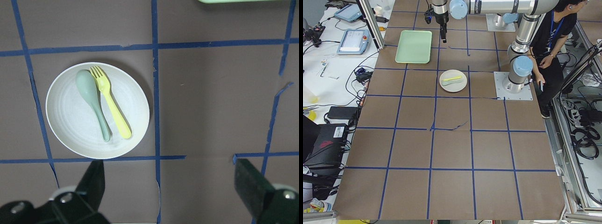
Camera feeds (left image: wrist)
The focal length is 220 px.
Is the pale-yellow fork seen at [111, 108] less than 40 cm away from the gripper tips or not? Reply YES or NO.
YES

